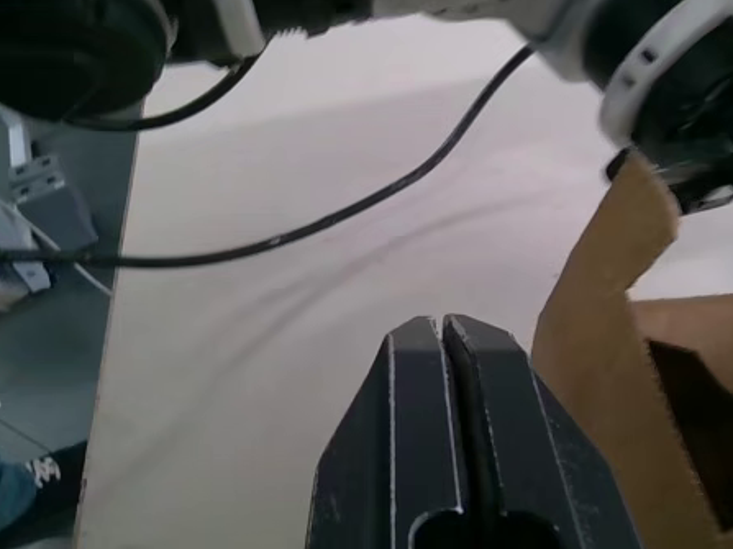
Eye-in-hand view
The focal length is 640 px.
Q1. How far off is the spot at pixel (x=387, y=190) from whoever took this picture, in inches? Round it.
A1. ~12 inches.

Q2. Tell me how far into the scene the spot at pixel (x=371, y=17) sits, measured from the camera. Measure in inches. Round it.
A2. ~8 inches.

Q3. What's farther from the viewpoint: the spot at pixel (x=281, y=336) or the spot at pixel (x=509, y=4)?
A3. The spot at pixel (x=281, y=336).

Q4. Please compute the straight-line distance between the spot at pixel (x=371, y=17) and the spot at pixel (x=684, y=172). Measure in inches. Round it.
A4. ~4 inches.

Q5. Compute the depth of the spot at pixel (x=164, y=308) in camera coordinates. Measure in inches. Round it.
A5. ~11 inches.

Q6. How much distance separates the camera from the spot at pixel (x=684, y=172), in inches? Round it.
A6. ~8 inches.

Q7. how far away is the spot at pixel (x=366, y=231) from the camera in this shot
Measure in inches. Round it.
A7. ~11 inches.

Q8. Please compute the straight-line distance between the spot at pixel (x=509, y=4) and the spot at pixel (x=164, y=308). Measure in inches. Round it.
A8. ~7 inches.

